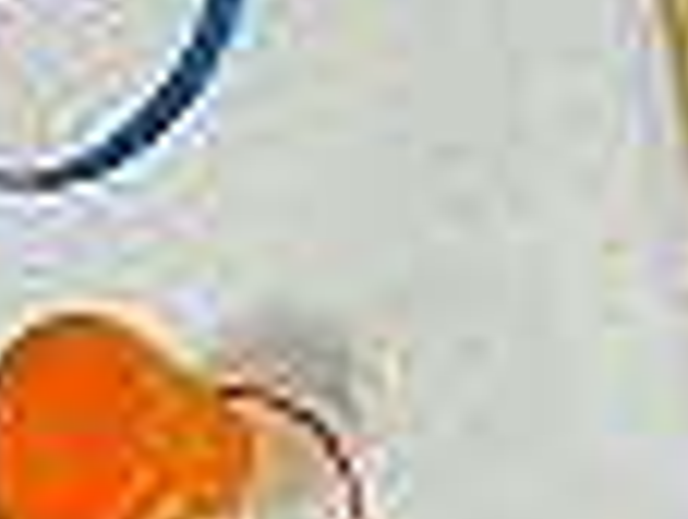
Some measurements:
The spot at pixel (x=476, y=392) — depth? 37.6 cm.
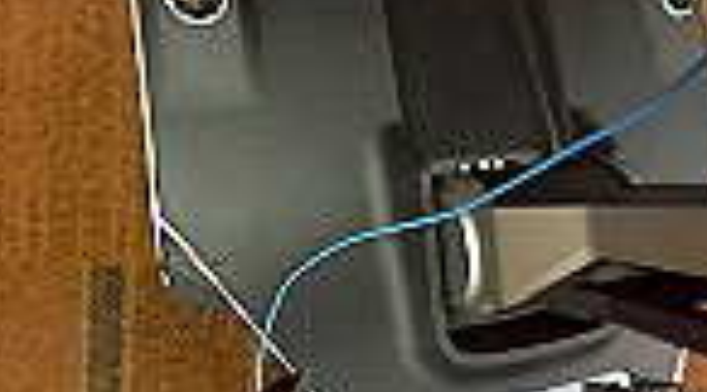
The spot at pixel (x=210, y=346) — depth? 66.3 cm.
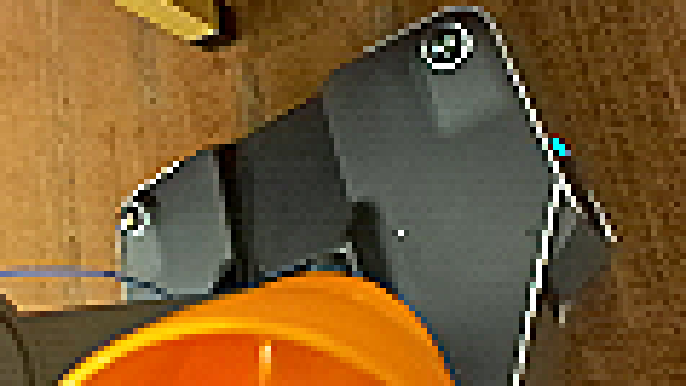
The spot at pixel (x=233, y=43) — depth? 111.1 cm.
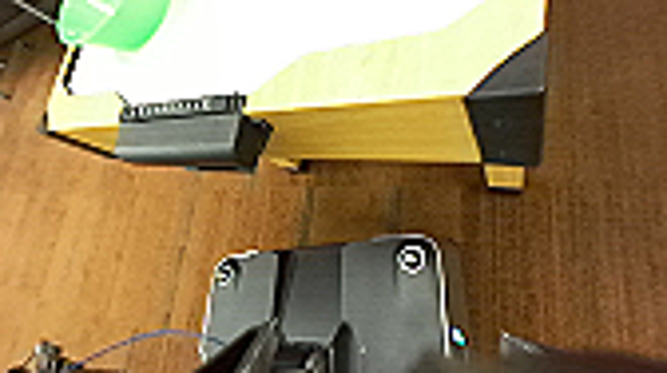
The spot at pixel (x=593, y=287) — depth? 80.9 cm.
